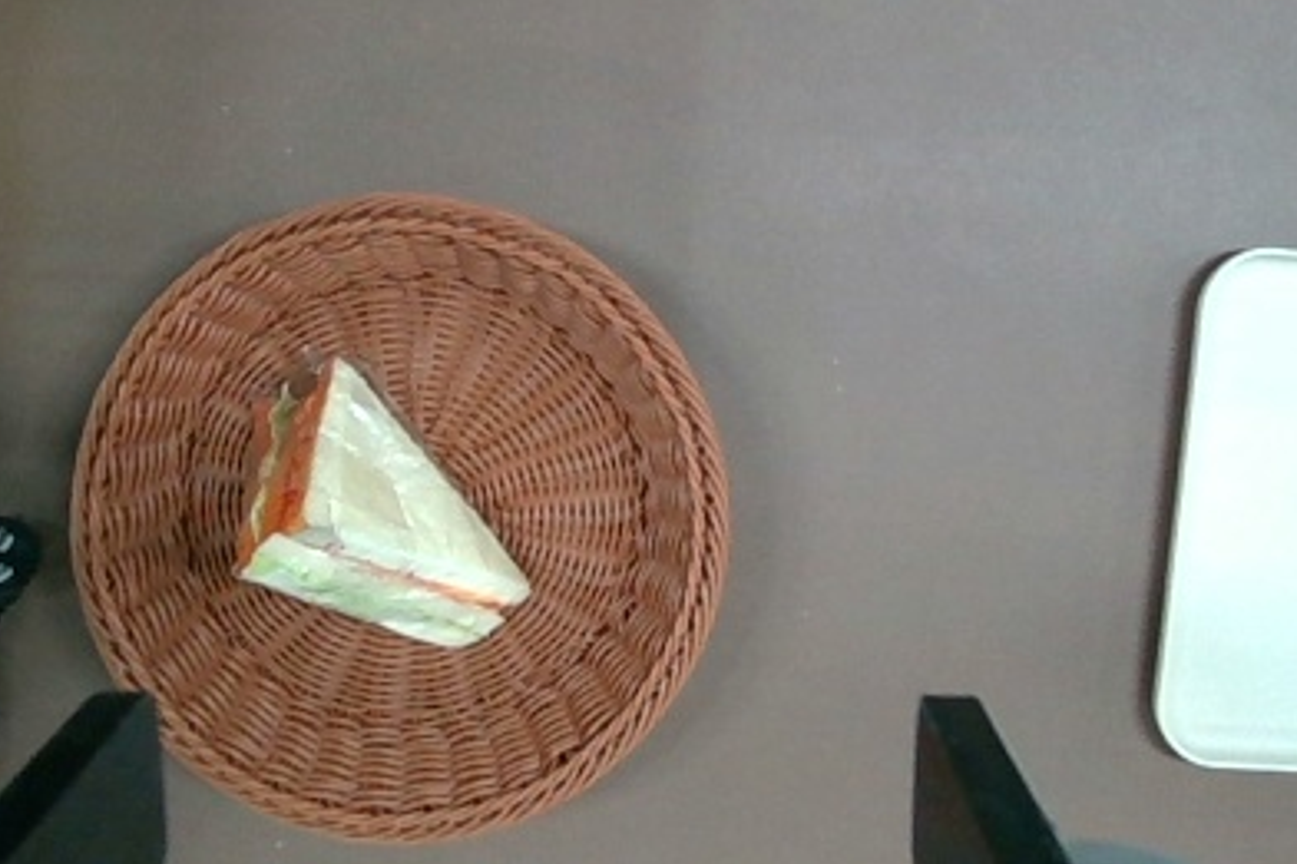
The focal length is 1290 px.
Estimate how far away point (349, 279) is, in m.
0.600
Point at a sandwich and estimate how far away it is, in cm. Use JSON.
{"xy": [358, 524], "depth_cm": 51.2}
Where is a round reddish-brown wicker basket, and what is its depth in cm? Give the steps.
Position in the image: (557, 402)
Edges: (74, 518), (726, 518)
Apparent span = 726 - 74 = 652 px
Physical span ≈ 29.0 cm
Distance = focal length * physical span / apparent span = 1290 * 29.0 / 652 = 57.4 cm
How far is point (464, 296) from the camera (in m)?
0.606
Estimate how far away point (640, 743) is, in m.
0.640
